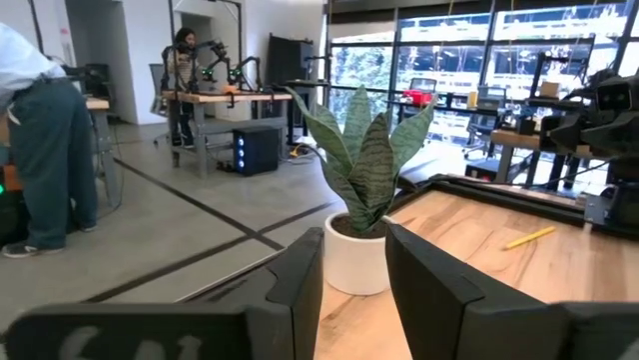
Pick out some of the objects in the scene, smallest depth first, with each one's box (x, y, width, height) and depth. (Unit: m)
- wooden workbench: [316, 192, 323, 168]; 0.498 m
- wooden workbench: [491, 130, 103, 28]; 1.943 m
- cardboard box: [0, 165, 23, 27]; 1.964 m
- black computer tower: [0, 191, 29, 56]; 2.000 m
- wooden workbench: [86, 97, 24, 14]; 2.198 m
- wooden workbench: [162, 91, 131, 88]; 3.286 m
- black computer tower: [234, 127, 46, 49]; 3.527 m
- office chair: [462, 86, 44, 73]; 4.052 m
- red object: [403, 89, 30, 17]; 4.370 m

